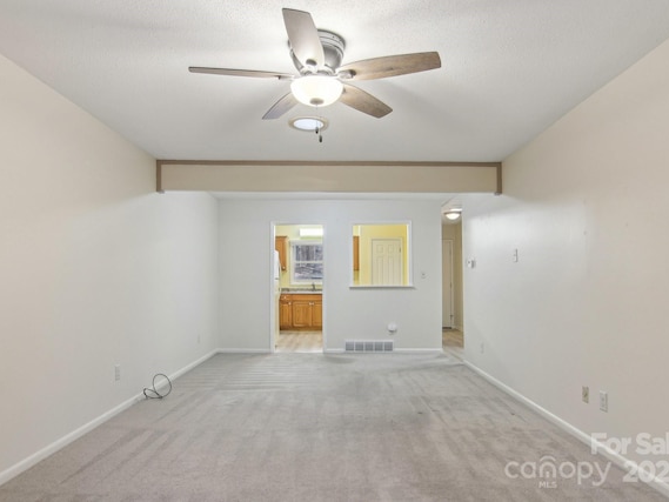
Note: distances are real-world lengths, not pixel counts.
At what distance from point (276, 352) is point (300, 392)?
2.28 metres

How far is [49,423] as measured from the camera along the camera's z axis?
268 centimetres

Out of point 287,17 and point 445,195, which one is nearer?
point 287,17

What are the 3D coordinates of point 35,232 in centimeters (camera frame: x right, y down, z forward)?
(-182, -11, 255)

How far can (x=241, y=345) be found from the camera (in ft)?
21.0

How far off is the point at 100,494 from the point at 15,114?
7.09 ft

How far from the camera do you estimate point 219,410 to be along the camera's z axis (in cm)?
357

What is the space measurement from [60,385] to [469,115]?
11.2ft

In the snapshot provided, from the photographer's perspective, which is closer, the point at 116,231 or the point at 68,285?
the point at 68,285

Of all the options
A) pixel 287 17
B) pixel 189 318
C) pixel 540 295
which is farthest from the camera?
pixel 189 318

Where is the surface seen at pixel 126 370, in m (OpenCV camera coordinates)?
(-1.82, 1.05, 3.66)

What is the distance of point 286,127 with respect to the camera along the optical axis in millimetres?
3347

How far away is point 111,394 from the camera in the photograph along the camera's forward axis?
11.2 feet

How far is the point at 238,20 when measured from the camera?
1.91 metres

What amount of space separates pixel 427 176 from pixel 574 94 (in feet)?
5.90

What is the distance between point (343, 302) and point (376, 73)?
4767 mm

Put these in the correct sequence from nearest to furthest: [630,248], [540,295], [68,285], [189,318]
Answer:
[630,248] → [68,285] → [540,295] → [189,318]

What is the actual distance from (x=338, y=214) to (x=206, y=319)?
2.49 m

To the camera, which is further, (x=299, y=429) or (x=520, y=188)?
(x=520, y=188)

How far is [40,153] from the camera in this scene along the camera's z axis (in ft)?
8.50

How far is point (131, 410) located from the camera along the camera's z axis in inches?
140

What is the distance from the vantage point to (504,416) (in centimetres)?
338

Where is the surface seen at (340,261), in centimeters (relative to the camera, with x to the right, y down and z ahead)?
(9, 16, 646)
